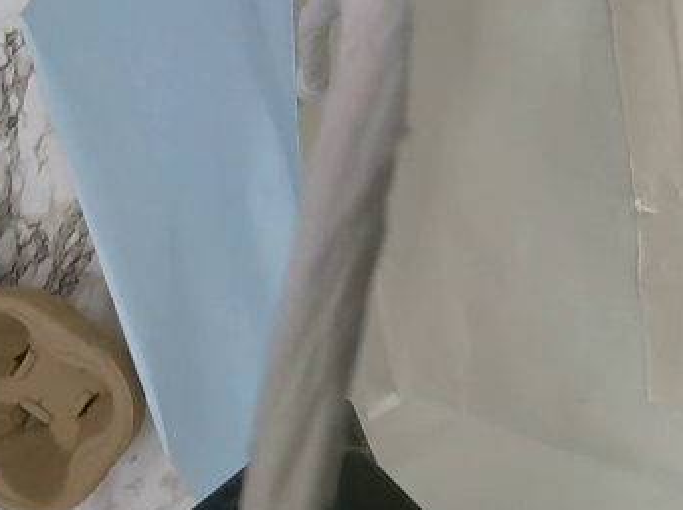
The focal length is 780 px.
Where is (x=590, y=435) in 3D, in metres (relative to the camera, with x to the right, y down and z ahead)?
(0.075, 0.055, 0.229)

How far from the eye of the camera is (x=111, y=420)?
0.378 meters

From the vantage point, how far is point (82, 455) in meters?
0.383

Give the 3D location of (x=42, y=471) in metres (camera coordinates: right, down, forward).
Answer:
(-0.156, 0.113, 0.399)

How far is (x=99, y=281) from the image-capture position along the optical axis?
0.424 meters

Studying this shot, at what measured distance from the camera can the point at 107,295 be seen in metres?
0.424

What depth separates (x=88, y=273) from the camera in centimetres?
42.5

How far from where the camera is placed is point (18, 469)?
15.60 inches

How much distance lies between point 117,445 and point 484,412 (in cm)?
21.3

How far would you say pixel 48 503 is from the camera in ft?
1.257

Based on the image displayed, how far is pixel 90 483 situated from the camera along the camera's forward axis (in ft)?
1.238

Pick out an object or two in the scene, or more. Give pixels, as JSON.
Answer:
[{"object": "sheet", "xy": [187, 133]}]
